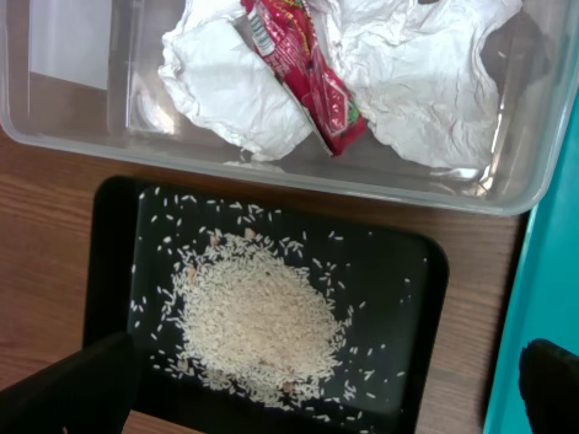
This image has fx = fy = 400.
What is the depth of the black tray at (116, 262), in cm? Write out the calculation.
Real size: about 27.7 cm
Edges: (88, 289), (431, 357)
Size in pixels = sqrt((431 - 88)^2 + (357 - 289)^2) = 350 px
Depth = focal length * real size / size in pixels = 400 * 27.7 / 350 = 31.7 cm
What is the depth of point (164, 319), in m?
0.348
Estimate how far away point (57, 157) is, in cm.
36.0
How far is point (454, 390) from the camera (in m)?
0.306
